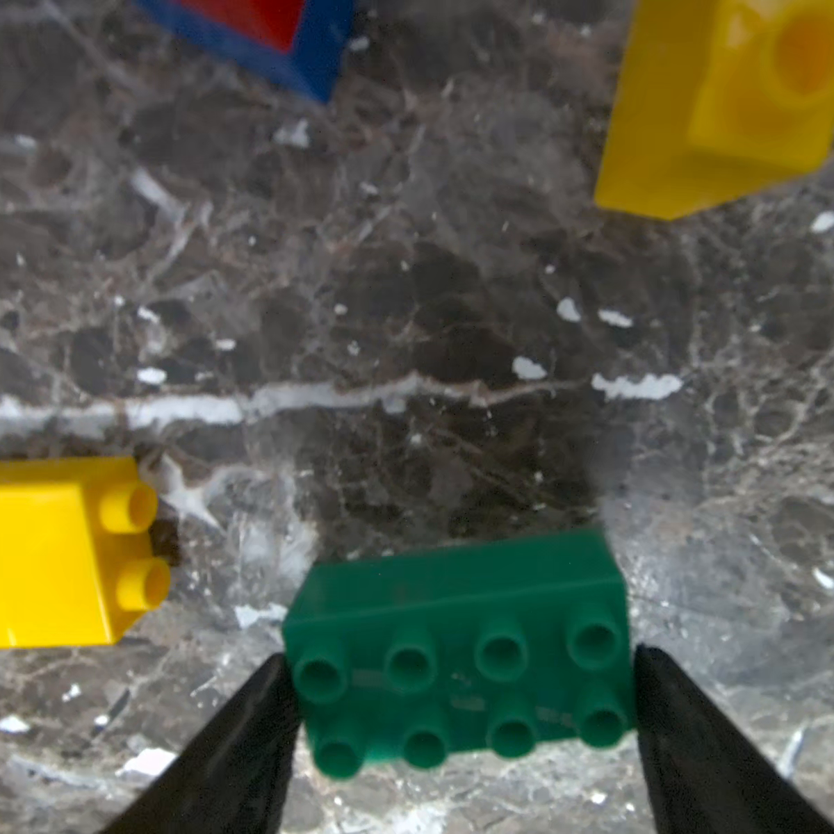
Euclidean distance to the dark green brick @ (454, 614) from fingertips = 0.7 inches
